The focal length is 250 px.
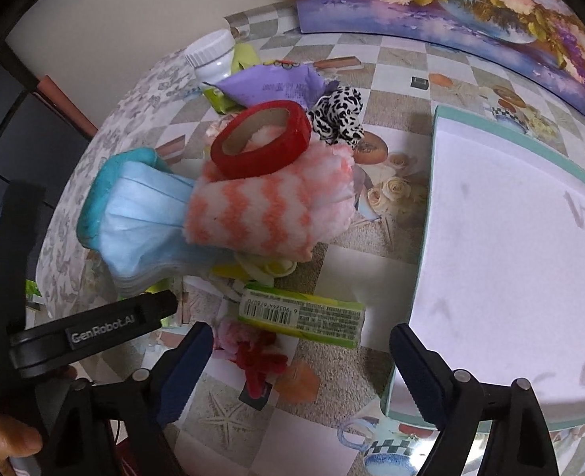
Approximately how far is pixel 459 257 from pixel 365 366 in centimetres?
9.8

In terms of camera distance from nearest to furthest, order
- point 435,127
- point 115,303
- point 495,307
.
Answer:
point 115,303 < point 495,307 < point 435,127

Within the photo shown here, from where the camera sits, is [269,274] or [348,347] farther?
[269,274]

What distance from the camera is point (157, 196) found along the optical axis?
11.5 cm

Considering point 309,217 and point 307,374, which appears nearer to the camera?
point 309,217

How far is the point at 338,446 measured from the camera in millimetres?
117

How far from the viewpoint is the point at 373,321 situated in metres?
0.145

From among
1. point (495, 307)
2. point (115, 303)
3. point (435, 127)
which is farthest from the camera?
point (435, 127)

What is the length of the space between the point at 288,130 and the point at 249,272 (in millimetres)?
81

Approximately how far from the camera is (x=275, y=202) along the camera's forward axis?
104 mm

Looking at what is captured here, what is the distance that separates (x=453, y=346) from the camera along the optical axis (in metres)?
0.121

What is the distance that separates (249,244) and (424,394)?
95 mm

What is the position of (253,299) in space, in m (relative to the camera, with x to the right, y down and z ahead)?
(-0.020, 0.031, 0.122)

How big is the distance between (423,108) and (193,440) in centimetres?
37.2

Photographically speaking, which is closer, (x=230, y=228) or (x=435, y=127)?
(x=230, y=228)

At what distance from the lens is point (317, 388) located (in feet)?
0.451

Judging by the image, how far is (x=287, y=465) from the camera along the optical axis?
11.8cm

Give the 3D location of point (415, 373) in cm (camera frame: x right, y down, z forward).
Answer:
(4.7, 5.1, 7.4)

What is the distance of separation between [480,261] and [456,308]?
40mm

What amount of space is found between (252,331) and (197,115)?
280 mm

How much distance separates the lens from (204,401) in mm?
151

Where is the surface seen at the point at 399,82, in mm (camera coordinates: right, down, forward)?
(118, -178, 216)

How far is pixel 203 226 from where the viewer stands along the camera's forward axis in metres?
0.101
